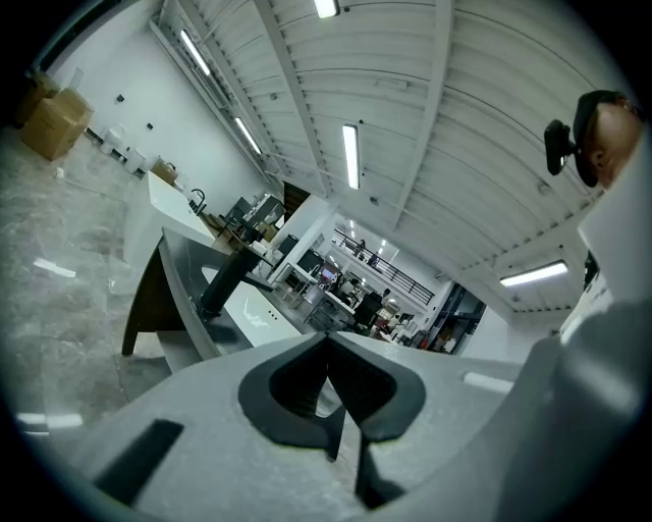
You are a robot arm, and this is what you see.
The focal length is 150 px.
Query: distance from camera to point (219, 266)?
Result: 1.8ft
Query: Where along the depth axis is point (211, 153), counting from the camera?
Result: 11.0ft
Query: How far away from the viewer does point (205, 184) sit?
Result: 12.3ft
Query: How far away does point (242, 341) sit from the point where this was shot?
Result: 1.0ft
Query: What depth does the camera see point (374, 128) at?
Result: 5.5ft
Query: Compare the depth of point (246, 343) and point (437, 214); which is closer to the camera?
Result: point (246, 343)
